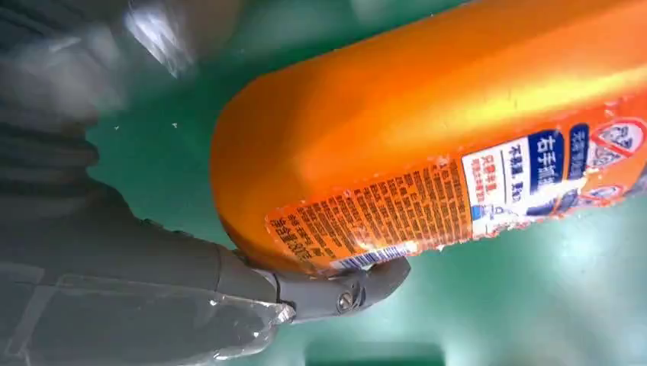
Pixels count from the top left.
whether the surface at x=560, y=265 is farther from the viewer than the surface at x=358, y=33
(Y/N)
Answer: Y.
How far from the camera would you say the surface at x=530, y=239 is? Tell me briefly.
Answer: Maybe 24 centimetres.
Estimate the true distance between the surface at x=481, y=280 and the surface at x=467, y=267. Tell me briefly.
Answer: Roughly 3 centimetres.
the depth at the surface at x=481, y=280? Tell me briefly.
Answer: Approximately 30 centimetres.
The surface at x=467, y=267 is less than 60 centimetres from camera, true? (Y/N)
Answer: Y.
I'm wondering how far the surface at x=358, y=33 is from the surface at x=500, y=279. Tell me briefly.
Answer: About 27 centimetres, straight-line.
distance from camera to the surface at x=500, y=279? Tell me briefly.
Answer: About 30 centimetres from the camera.
